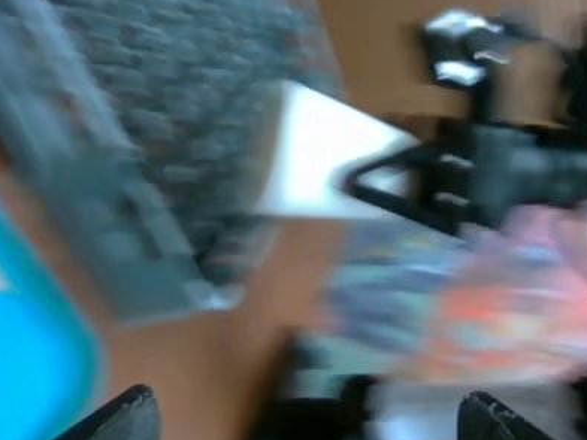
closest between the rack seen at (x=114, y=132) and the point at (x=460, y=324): The rack seen at (x=114, y=132).
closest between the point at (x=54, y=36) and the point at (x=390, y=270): The point at (x=54, y=36).
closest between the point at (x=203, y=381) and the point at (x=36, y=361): The point at (x=36, y=361).
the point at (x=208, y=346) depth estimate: 535 mm.
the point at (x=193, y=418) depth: 497 mm.
